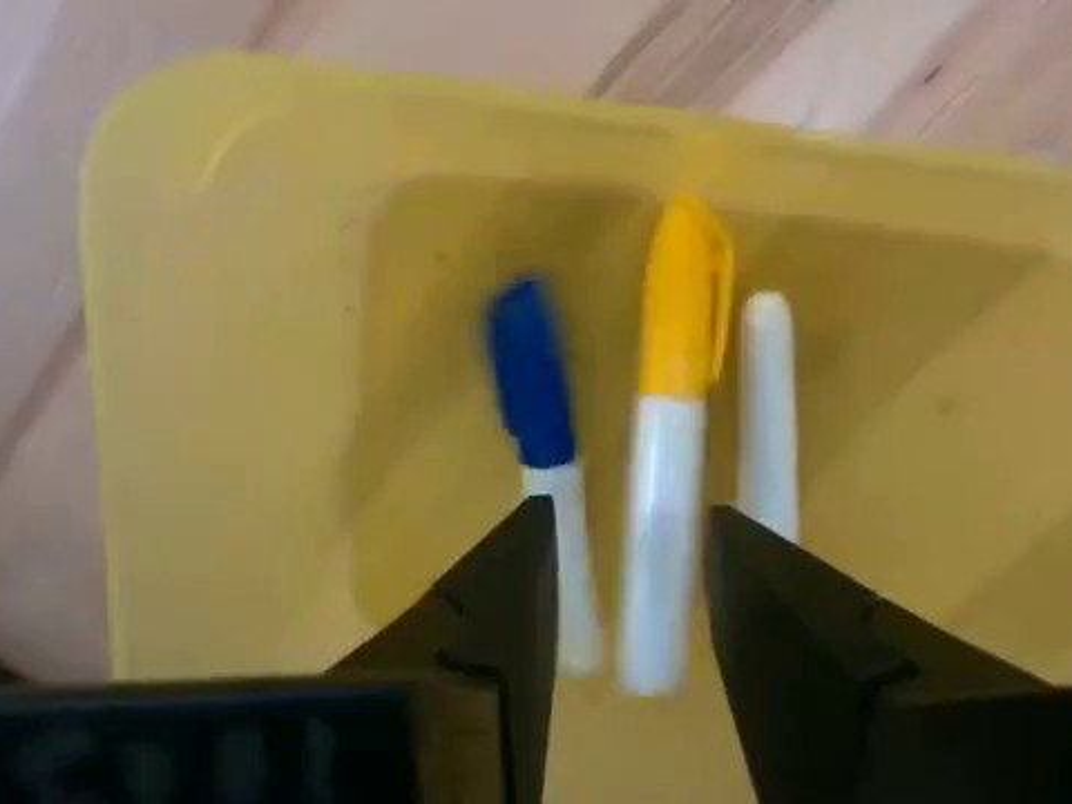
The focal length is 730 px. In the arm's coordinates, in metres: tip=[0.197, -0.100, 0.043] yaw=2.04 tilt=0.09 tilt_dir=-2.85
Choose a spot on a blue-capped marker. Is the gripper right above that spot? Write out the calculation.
Blue-capped marker: pixel (525, 389)
Going straight down, the gripper lands at: (638, 525)
Error right in the picture ≈ -0.018 m
Error up in the picture ≈ 0.015 m
Picture right, in the arm's axes = (cos(yaw), sin(yaw)) = (cos(2.04), sin(2.04)) = (-0.452, 0.892)
Picture up, in the arm's axes = (-sin(yaw), cos(yaw)) = (-0.892, -0.452)
Move = error right × picture right + error up × picture up = -0.018 × (-0.452, 0.892) + 0.015 × (-0.892, -0.452) = (-0.005, -0.023) m
New position = tip + move = (0.197, -0.100) + (-0.005, -0.023) = (0.192, -0.123) m
Length of the move = √((-0.005)² + (-0.023)²) = 0.024 m
Lined up (within 0.02 m)? 0.024 ≥ 0.02, so no
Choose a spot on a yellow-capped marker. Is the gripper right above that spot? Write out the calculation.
Yellow-capped marker: pixel (677, 336)
Going straight down, the gripper lands at: (638, 525)
Error right in the picture ≈ 0.007 m
Error up in the picture ≈ 0.028 m
Picture right, in the arm's axes = (cos(yaw), sin(yaw)) = (cos(2.04), sin(2.04)) = (-0.452, 0.892)
Picture up, in the arm's axes = (-sin(yaw), cos(yaw)) = (-0.892, -0.452)
Move = error right × picture right + error up × picture up = 0.007 × (-0.452, 0.892) + 0.028 × (-0.892, -0.452) = (-0.028, -0.006) m
New position = tip + move = (0.197, -0.100) + (-0.028, -0.006) = (0.169, -0.106) m
Length of the move = √((-0.028)² + (-0.006)²) = 0.029 m
Lined up (within 0.02 m)? 0.029 ≥ 0.02, so no
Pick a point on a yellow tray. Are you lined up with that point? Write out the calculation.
Yellow tray: pixel (213, 336)
Going straight down, the gripper lands at: (638, 525)
Error right in the picture ≈ -0.085 m
Error up in the picture ≈ 0.023 m
Picture right, in the arm's axes = (cos(yaw), sin(yaw)) = (cos(2.04), sin(2.04)) = (-0.452, 0.892)
Picture up, in the arm's axes = (-sin(yaw), cos(yaw)) = (-0.892, -0.452)
Move = error right × picture right + error up × picture up = -0.085 × (-0.452, 0.892) + 0.023 × (-0.892, -0.452) = (0.018, -0.086) m
New position = tip + move = (0.197, -0.100) + (0.018, -0.086) = (0.215, -0.186) m
Length of the move = √(0.018² + (-0.086)²) = 0.088 m
Lined up (within 0.02 m)? 0.088 ≥ 0.02, so no
